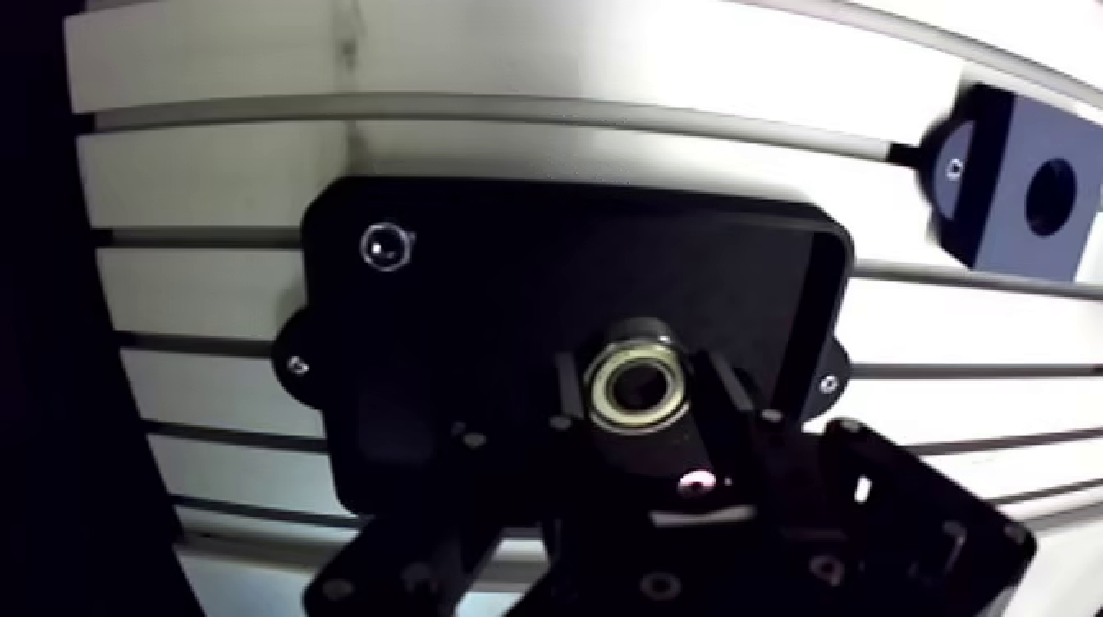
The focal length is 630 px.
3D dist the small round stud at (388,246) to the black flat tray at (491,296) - 41 millimetres
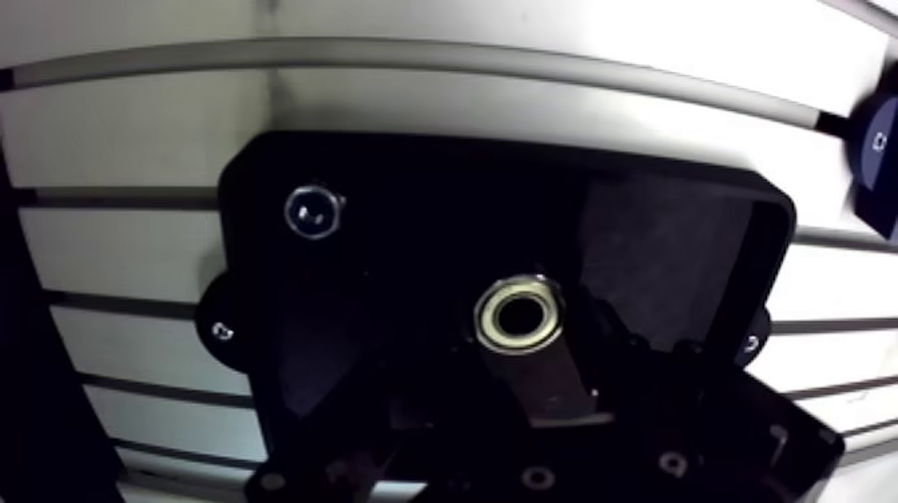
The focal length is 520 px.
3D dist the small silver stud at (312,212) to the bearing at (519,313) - 79 millimetres
